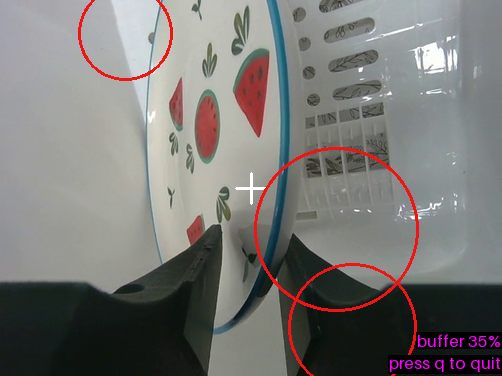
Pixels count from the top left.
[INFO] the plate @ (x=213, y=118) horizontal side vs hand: Left.
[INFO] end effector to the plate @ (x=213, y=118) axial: 5.1 cm.
